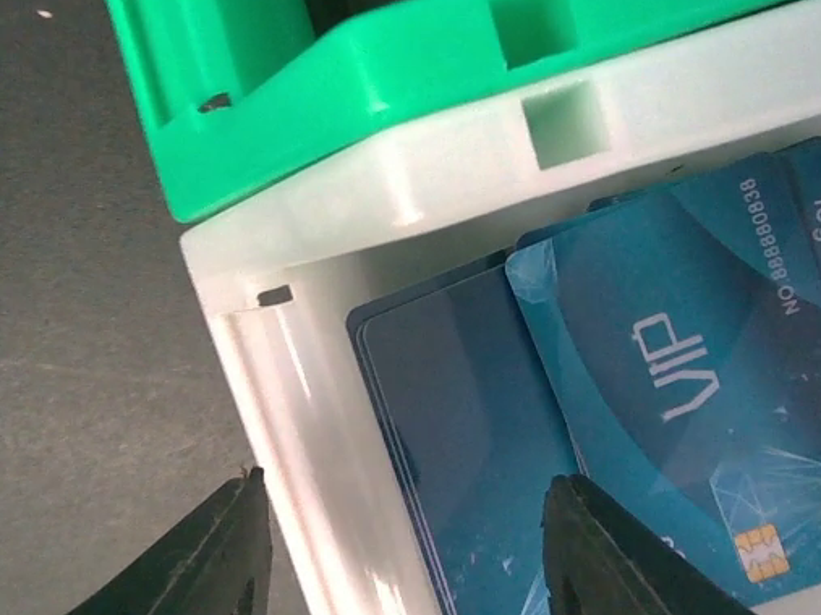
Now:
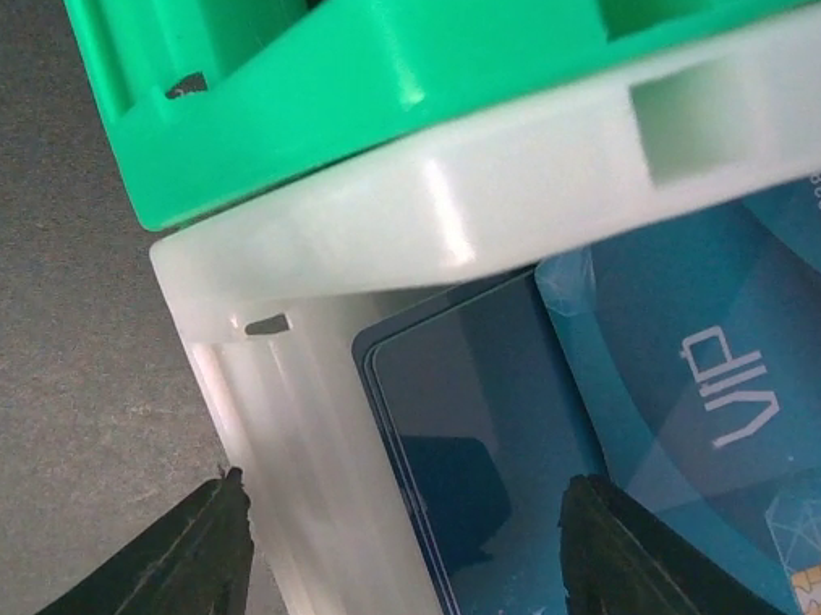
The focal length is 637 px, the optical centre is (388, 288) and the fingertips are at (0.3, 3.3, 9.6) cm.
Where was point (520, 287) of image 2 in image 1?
[493, 277]
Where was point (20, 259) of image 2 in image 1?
[81, 236]
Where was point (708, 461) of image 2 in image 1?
[658, 432]
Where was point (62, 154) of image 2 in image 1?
[120, 145]
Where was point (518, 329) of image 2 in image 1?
[492, 312]
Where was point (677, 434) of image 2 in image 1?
[630, 408]
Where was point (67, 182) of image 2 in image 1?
[123, 168]
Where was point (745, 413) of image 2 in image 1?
[690, 390]
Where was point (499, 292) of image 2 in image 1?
[475, 280]
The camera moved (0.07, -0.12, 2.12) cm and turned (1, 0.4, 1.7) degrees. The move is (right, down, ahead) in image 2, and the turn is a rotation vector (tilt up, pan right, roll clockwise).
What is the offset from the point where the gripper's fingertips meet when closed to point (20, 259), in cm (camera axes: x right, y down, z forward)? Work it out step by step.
In image 1: (81, 236)
Lens distortion: small
Corrected for the turn = (81, 236) rotated by (-1, -0.4, -1.7) degrees = (75, 256)
Shift in x = 75 - 20 = 55 px
Pixels from centre = 75 - 388 = -313 px
Depth = (focal length × move right - pixels from centre × move ahead) / shift = (637 × 0.07 - (-313) × 2.12) / 55 = (44.59 - (-663.56)) / 55 = 708.15 / 55 = 12.9 cm
Right of the camera = (x - centre x) × depth / focal length = (20 - 388) × 12.9 / 637 = -7.5 cm
Down from the camera = (y - centre y) × depth / focal length = (259 - 288) × 12.9 / 637 = -0.6 cm
From the fingertips = (right, down, depth) - fingertips = (-7.5, -0.6, 12.9) - (0.3, 3.3, 9.6) = (-7.8, -3.9, 3.3) cm
Would closing now pinch that exact spot? no
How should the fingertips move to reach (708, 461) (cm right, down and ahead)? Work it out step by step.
In image 1: (658, 432)
Lens distortion: small
Corrected for the turn = (658, 432) rotated by (-1, -0.4, -1.7) degrees = (658, 435)
Shift in x = 658 - 708 = -50 px
Pixels from centre = 658 - 388 = 270 px
Depth = (focal length × move right - pixels from centre × move ahead) / shift = (637 × 0.07 - 270 × 2.12) / (-50) = (44.59 - 572.4) / (-50) = -527.81 / (-50) = 10.6 cm
Right of the camera = (x - centre x) × depth / focal length = (708 - 388) × 10.6 / 637 = 5.3 cm
Down from the camera = (y - centre y) × depth / focal length = (461 - 288) × 10.6 / 637 = 2.9 cm
From the fingertips = (right, down, depth) - fingertips = (5.3, 2.9, 10.6) - (0.3, 3.3, 9.6) = (5.0, -0.4, 1.0) cm
Would closing now pinch that exact spot? no
